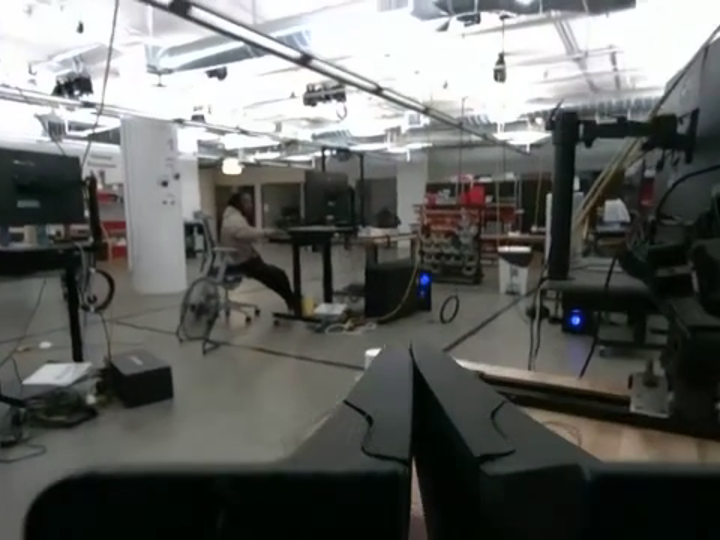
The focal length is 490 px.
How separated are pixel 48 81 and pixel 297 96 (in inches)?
103.44

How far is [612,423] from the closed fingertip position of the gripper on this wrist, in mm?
723

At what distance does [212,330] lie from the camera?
14.205ft

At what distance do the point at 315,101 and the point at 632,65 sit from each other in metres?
3.42

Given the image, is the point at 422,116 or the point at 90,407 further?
the point at 422,116

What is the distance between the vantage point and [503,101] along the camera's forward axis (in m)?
5.49

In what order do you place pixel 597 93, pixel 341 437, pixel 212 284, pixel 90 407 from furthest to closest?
pixel 597 93 > pixel 212 284 > pixel 90 407 > pixel 341 437

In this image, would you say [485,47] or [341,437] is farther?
[485,47]

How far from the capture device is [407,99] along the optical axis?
543.4 cm

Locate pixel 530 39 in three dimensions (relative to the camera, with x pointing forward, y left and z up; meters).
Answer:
(4.820, -1.696, 2.295)

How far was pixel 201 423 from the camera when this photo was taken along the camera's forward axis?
255.8 centimetres

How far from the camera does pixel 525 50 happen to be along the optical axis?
493.1 centimetres

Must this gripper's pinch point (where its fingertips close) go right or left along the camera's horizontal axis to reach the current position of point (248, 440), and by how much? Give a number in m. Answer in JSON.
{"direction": "left", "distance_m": 0.555}

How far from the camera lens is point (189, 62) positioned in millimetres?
4870

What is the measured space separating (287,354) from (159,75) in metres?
3.29

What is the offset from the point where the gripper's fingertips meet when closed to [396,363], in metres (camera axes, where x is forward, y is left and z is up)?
(-0.017, 0.004, 0.002)

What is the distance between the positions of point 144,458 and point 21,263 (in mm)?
1302

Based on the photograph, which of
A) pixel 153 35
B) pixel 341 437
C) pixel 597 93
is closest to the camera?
pixel 341 437

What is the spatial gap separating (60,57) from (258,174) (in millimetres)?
2251

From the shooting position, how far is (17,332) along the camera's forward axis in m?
3.81

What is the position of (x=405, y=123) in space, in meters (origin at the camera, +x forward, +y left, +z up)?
(5.628, -0.527, 1.690)

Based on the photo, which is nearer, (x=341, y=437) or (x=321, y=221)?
(x=341, y=437)

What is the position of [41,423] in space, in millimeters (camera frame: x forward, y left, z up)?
(2587, 1711, -826)

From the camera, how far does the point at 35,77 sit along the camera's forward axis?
507.4 cm

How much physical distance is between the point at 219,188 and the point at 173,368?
278.1 centimetres

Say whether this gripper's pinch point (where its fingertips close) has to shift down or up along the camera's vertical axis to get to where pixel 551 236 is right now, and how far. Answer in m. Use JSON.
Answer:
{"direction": "up", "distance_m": 0.100}

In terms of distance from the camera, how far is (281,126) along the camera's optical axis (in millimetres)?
5626
